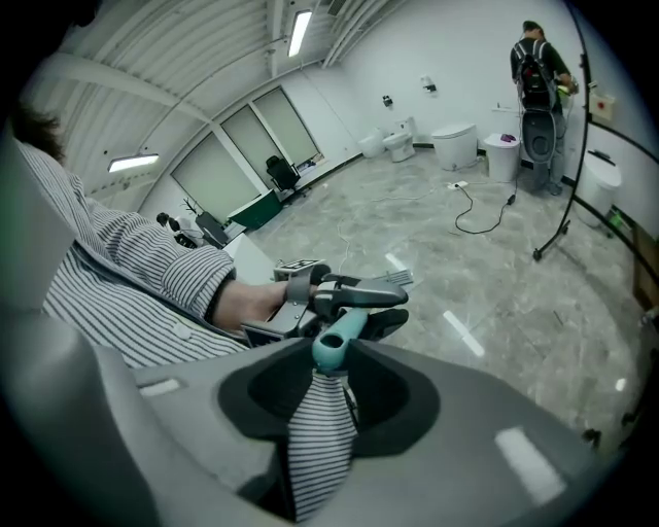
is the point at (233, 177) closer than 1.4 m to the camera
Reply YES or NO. NO.
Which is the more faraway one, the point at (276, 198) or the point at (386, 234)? point at (276, 198)
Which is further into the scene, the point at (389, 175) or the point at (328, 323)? point at (389, 175)
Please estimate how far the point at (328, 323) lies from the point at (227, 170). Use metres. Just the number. 4.58
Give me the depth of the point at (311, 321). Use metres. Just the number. 0.16
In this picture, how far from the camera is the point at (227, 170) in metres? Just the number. 3.14
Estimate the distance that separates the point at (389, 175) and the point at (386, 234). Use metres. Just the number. 1.45
